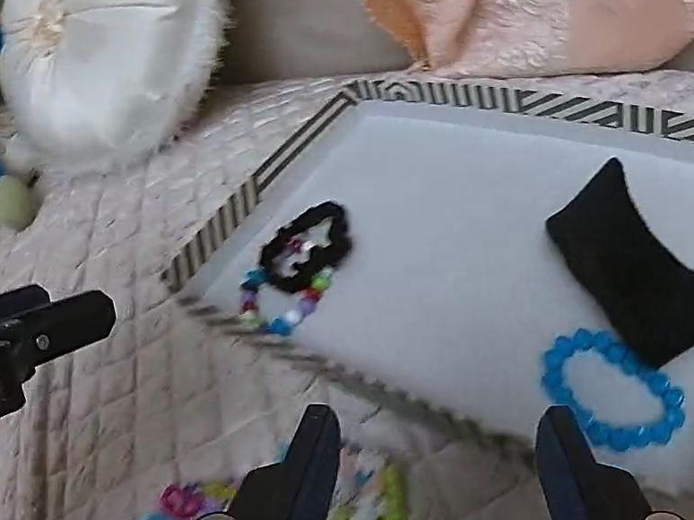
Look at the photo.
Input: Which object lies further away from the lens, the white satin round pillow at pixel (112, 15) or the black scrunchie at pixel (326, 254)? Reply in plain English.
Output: When the white satin round pillow at pixel (112, 15) and the black scrunchie at pixel (326, 254) are compared by camera distance, the farther is the white satin round pillow.
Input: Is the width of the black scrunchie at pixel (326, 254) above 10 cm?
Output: no
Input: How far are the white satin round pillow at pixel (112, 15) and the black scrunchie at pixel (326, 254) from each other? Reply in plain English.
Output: Measured in 3D, the distance from the white satin round pillow at pixel (112, 15) to the black scrunchie at pixel (326, 254) is 0.373 m.
